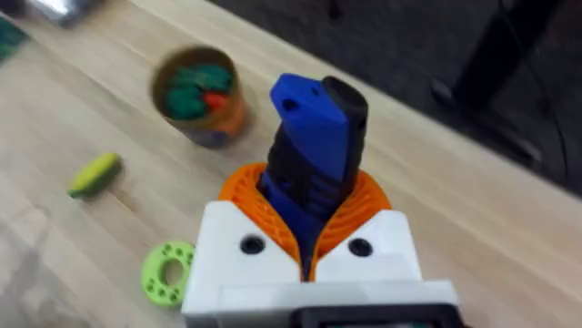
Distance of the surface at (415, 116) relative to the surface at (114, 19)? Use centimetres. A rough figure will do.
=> Around 68 centimetres.
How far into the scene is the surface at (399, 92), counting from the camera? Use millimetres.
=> The depth is 1568 millimetres.
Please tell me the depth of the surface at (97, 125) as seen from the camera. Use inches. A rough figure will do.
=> 25 inches, roughly.
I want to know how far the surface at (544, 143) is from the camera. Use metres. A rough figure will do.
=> It's roughly 1.39 metres from the lens.
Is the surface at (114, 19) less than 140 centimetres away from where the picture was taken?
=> yes
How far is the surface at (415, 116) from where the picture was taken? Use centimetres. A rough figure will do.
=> Around 59 centimetres.
